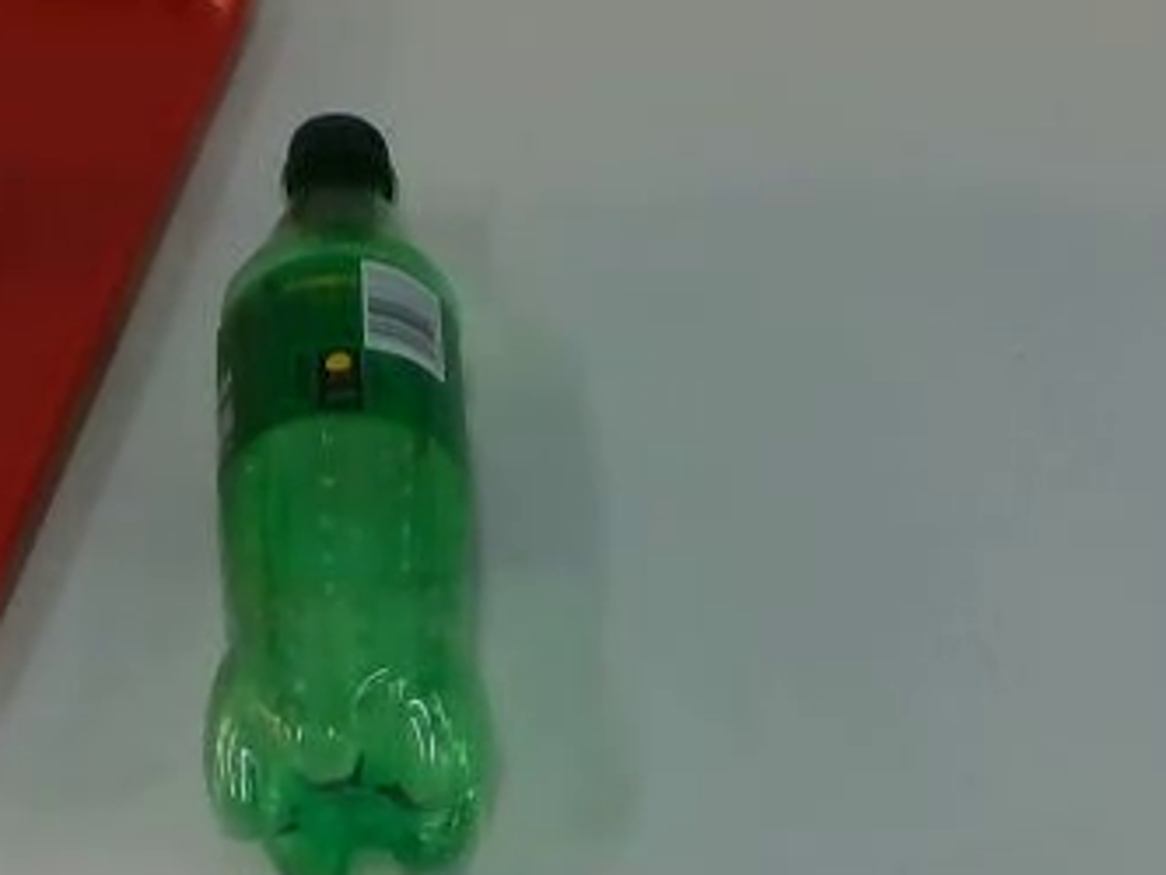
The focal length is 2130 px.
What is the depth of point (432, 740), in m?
0.470
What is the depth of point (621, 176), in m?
0.642
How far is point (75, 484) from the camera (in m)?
0.565
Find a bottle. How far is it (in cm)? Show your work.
Position in the image: (348, 740)
Opposite edges: (222, 502), (470, 502)
Apparent size = 470 - 222 = 248 px
Physical size: about 5.7 cm
Depth = focal length * physical size / apparent size = 2130 * 5.7 / 248 = 49.0 cm
